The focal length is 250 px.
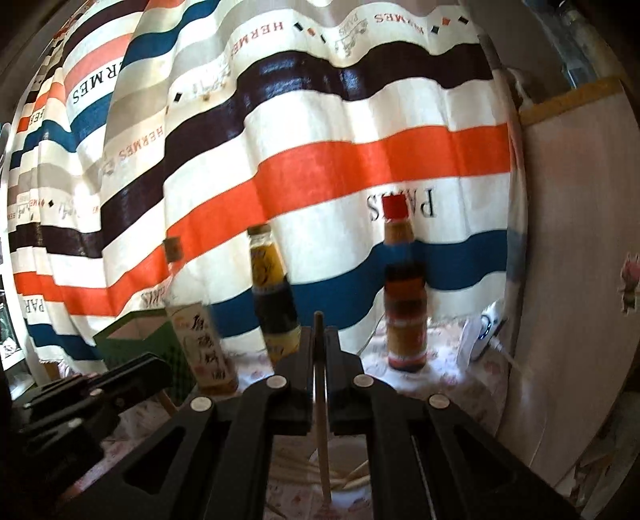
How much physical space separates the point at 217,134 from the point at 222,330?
296 millimetres

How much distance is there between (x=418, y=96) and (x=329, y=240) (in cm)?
20.7

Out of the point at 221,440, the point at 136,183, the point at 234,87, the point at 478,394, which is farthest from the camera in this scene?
the point at 136,183

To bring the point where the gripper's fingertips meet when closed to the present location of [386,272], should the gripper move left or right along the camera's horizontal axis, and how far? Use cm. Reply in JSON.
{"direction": "right", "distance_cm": 8.9}

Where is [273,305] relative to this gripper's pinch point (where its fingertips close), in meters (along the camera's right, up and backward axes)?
(-0.059, -0.009, -0.185)

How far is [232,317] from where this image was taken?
0.36 meters

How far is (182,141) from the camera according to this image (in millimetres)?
274

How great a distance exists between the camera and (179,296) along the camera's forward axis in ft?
0.99

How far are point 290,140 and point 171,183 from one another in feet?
0.65

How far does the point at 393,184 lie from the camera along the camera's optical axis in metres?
0.30

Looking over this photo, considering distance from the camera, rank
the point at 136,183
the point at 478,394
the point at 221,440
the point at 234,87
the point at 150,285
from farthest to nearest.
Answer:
1. the point at 150,285
2. the point at 136,183
3. the point at 478,394
4. the point at 234,87
5. the point at 221,440

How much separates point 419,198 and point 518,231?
0.13 metres

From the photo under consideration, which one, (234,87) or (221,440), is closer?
(221,440)

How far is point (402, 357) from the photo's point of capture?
323 mm

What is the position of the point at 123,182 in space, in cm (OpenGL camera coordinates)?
(-31.3, 14.1, -28.4)

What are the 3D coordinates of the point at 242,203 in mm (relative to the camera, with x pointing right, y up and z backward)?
(-101, 89, -309)

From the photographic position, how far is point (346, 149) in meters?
0.26

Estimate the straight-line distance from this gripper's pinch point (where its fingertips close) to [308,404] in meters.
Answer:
0.06

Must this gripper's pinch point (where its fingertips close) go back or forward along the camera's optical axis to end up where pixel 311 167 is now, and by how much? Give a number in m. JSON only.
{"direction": "forward", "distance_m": 0.103}

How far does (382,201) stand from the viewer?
303 millimetres

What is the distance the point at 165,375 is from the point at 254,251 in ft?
0.69

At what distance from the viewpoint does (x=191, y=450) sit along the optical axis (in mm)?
44

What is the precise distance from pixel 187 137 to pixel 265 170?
0.15m

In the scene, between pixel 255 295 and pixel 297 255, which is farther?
pixel 255 295

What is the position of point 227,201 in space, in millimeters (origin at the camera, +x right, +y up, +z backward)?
(-123, 92, -307)

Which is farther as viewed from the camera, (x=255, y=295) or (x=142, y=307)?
(x=142, y=307)

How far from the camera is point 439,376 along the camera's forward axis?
0.30 metres
